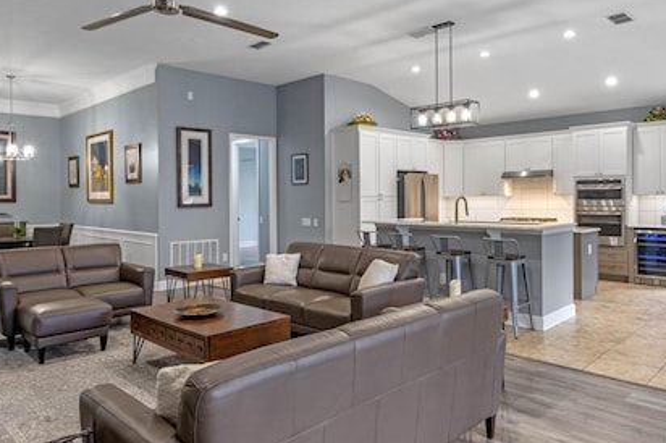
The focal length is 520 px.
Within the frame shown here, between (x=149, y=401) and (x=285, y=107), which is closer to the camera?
(x=149, y=401)

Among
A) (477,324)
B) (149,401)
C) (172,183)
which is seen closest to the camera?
(477,324)

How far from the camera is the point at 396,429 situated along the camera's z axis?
2.26 metres

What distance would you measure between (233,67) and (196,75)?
0.65 m

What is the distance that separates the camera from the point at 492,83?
7.83 meters

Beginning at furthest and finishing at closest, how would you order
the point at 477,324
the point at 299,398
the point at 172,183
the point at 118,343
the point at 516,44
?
the point at 172,183 → the point at 516,44 → the point at 118,343 → the point at 477,324 → the point at 299,398

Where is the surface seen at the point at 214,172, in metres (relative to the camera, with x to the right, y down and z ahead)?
(-1.79, -0.76, 8.00)

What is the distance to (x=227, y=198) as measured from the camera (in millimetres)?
8208

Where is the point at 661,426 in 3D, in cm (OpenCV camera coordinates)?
(197, 122, 307)

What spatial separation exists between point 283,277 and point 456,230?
200cm

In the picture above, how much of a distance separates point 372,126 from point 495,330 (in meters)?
5.29

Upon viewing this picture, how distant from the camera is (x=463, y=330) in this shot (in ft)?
8.50

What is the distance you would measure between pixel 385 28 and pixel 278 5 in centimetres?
132

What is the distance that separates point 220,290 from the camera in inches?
296

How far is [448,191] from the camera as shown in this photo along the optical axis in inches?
386

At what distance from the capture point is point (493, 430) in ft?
9.80

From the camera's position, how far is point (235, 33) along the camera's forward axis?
5980 millimetres

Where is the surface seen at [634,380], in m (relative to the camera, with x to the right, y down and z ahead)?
(2.22, 1.17, 3.78)

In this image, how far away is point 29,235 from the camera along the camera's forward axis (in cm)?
992

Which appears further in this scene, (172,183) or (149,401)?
(172,183)

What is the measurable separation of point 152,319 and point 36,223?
7.85 meters

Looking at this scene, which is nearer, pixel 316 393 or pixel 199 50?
pixel 316 393

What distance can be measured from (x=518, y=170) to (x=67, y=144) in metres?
8.58
